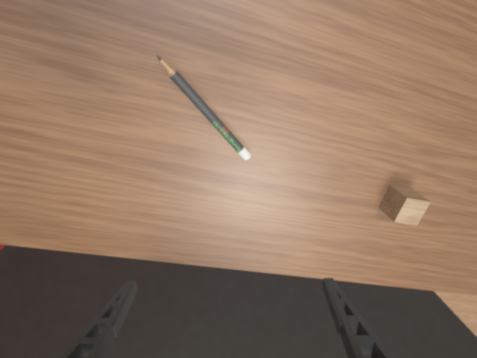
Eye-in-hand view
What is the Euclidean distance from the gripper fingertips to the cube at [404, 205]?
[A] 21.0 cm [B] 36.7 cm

A

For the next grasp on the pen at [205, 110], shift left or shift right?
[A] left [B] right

A

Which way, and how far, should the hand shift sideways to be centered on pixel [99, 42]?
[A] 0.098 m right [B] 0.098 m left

B

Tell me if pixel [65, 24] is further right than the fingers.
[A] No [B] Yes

A

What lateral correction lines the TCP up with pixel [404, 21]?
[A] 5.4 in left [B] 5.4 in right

B

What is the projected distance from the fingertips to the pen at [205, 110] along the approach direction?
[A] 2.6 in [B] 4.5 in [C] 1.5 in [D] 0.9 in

B

